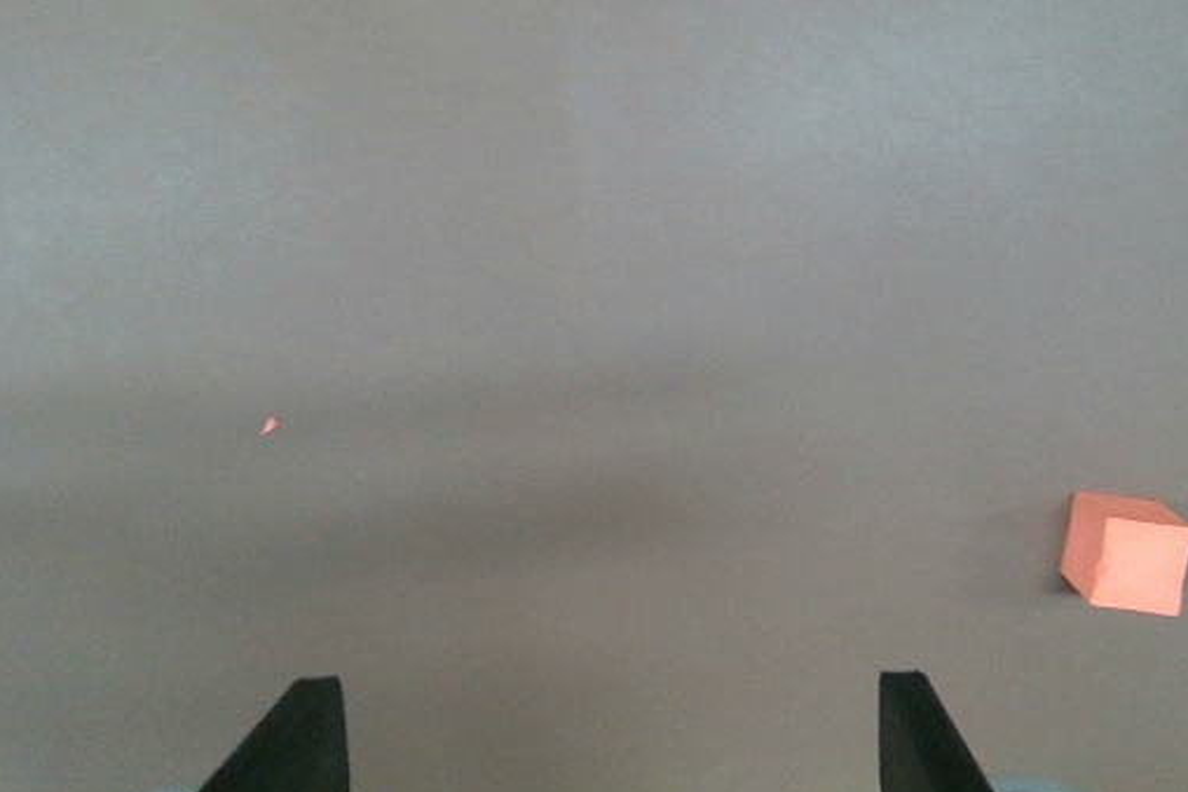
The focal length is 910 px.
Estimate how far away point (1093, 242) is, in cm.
63.0
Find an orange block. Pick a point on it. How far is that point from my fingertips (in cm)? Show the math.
Where the fingertips would meet: at (614, 687), depth: about 16.4 cm
Orange block: at (1128, 547), depth: about 60.0 cm
Ahead = object depth - fingertip depth = 60.0 - 16.4 = 43.6 cm
Right of the fingertips: about 31.3 cm
Down from the fingertips: about 6.6 cm
Total distance = sqrt(ahead^2 + right^2 + down^2) = sqrt(43.6^2 + 31.3^2 + 6.6^2) = 54.1 cm
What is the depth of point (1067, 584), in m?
0.671
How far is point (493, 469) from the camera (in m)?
0.692
